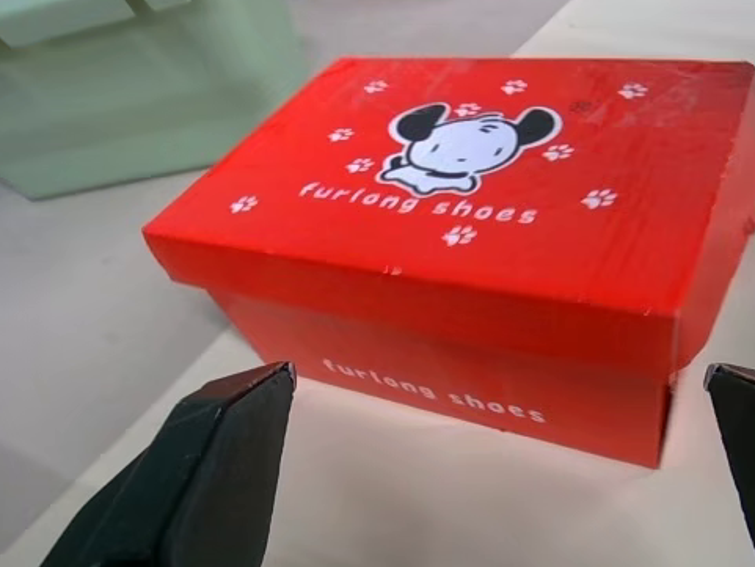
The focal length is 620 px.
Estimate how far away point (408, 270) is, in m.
0.188
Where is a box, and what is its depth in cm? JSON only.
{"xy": [499, 244], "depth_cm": 18.8}
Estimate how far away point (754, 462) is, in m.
0.090
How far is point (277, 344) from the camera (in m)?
0.264
